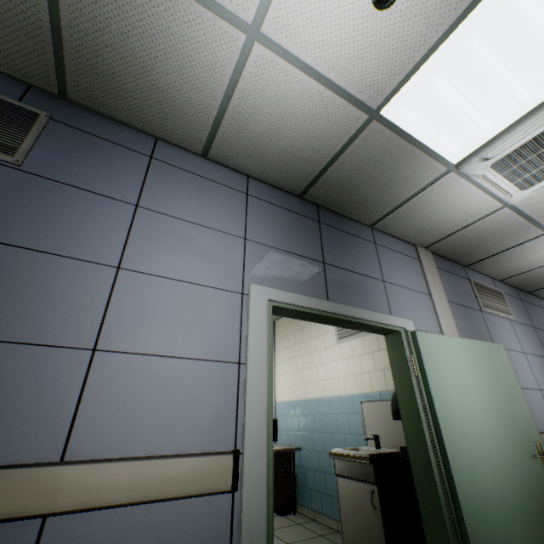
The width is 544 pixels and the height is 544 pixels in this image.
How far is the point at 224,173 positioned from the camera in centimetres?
242

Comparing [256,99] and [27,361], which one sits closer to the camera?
[27,361]

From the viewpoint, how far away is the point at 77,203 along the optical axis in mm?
1682

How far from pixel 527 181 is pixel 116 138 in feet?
11.7

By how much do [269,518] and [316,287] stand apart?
5.12 feet

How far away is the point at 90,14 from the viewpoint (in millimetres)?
1514

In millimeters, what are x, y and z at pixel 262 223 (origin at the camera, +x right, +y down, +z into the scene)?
(-86, -430, 2395)

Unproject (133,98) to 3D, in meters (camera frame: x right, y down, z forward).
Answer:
(-0.97, -1.22, 1.91)

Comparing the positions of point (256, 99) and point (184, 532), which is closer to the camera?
point (184, 532)

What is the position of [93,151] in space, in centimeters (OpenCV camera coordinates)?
(-124, -83, 188)

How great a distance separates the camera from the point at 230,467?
1.45 m

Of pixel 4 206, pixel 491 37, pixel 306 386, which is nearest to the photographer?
pixel 4 206

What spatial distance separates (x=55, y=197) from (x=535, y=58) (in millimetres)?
3090

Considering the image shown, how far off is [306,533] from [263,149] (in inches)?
180

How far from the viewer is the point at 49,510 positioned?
1.08 metres

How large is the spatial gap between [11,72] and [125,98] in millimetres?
682

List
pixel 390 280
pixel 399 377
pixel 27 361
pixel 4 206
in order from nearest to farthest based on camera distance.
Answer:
pixel 27 361 < pixel 4 206 < pixel 399 377 < pixel 390 280

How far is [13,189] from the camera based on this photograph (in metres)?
1.54

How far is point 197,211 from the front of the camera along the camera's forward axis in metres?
2.11

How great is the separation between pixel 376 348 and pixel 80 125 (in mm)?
3893

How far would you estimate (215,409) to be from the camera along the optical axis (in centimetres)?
158

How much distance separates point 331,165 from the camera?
2.44 metres

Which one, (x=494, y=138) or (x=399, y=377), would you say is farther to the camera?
(x=399, y=377)
